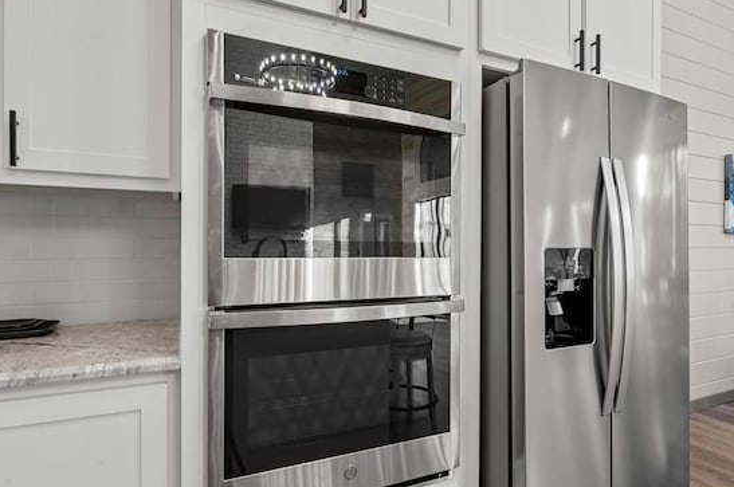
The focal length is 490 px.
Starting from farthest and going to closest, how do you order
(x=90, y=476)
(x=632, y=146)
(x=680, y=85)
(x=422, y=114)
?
(x=680, y=85) → (x=632, y=146) → (x=422, y=114) → (x=90, y=476)

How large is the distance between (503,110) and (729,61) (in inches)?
123

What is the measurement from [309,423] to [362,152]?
31.0 inches

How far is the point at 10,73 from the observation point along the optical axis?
1419 mm

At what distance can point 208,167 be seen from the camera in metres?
1.24

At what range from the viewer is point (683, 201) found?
198 centimetres

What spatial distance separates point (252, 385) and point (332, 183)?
1.93 feet

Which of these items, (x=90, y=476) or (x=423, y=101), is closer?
(x=90, y=476)

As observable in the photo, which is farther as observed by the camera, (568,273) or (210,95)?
(568,273)

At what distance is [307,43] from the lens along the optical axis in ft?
4.56

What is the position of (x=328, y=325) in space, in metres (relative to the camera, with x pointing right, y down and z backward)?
(-0.11, 0.23, -1.38)

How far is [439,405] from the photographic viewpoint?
157 cm

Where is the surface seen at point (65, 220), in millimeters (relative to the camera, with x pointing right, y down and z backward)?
(-1091, -82, -1802)

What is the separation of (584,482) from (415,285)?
94 centimetres

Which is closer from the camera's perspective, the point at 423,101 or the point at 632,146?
the point at 423,101

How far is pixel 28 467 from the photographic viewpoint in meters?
1.16

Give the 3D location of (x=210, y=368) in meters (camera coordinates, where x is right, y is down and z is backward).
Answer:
(-0.40, 0.32, -1.26)

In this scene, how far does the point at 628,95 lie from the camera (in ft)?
5.92

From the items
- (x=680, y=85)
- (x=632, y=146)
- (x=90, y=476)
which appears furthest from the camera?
(x=680, y=85)

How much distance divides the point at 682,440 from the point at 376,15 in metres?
2.02

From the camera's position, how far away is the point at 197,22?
4.13 ft

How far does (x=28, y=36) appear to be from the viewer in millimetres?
1434

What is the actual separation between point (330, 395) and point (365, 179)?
63 cm
